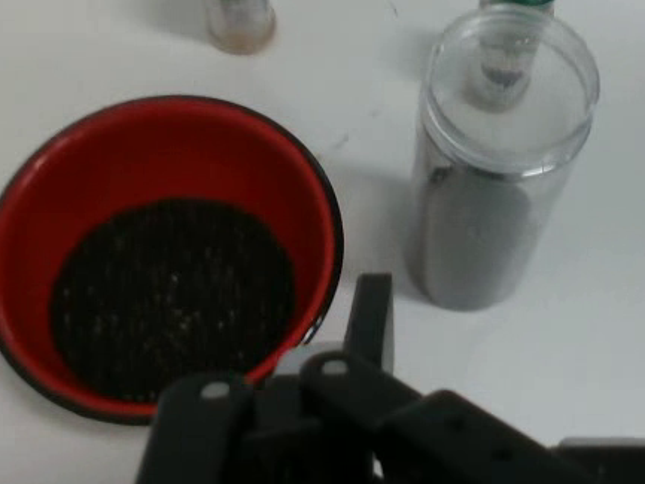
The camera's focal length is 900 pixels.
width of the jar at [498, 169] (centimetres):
5.8
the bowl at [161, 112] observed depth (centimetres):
43.2
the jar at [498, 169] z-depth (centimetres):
31.2
